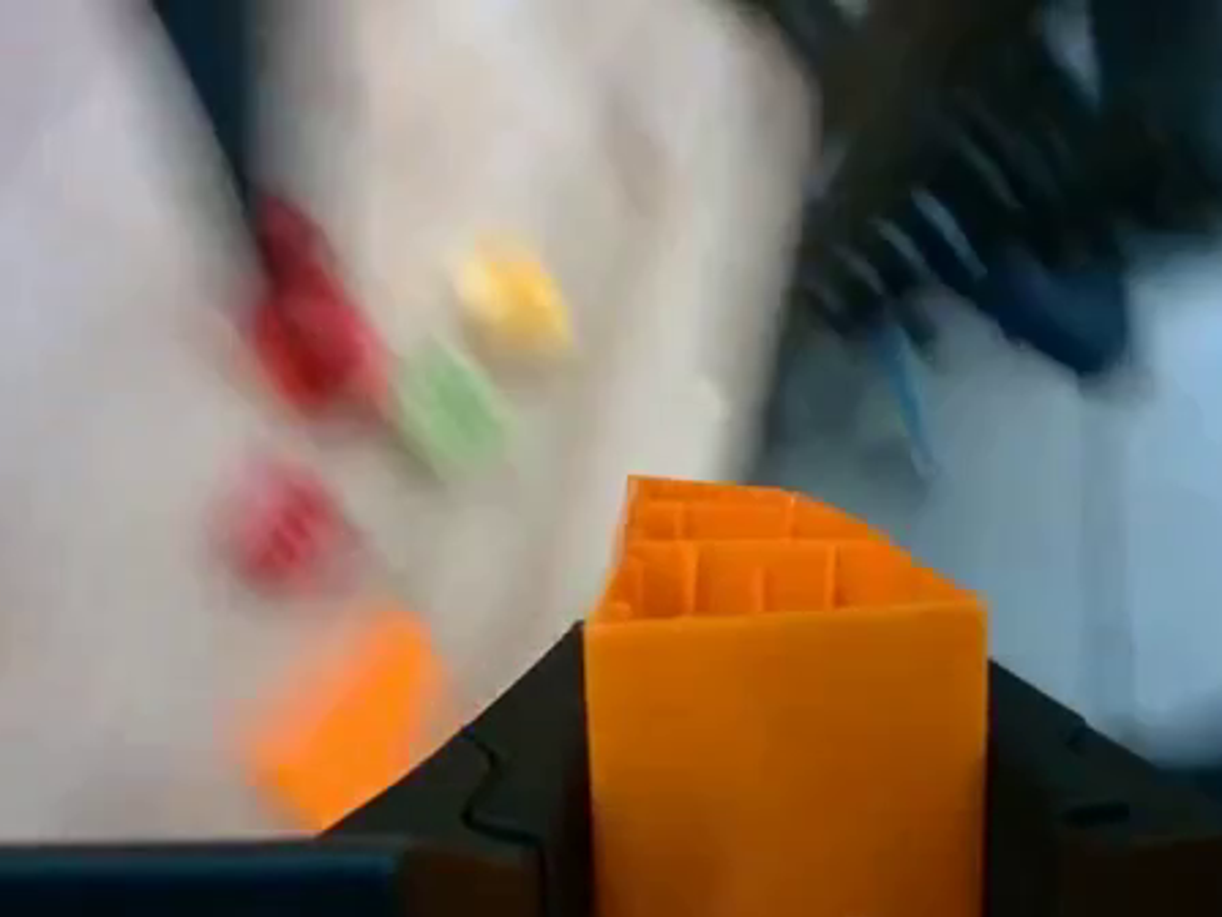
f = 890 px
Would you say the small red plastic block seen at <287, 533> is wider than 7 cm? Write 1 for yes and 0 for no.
0
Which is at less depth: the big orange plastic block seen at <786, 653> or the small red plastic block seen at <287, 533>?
The big orange plastic block
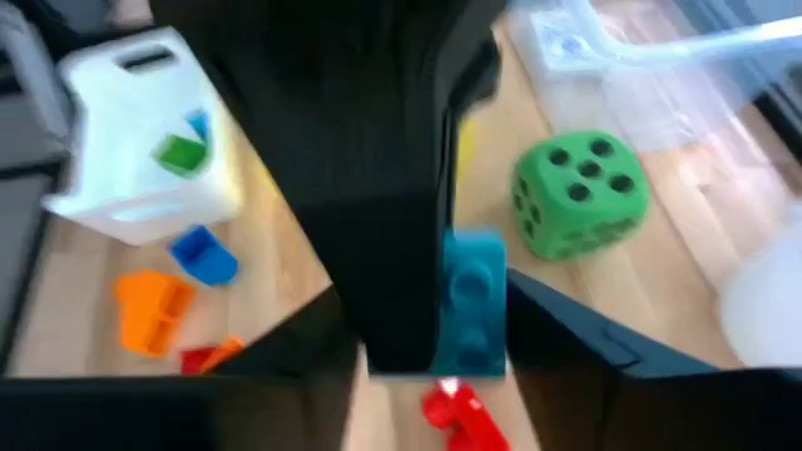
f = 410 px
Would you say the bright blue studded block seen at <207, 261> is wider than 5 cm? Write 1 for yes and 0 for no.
0
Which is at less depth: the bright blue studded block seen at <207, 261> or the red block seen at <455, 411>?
The red block
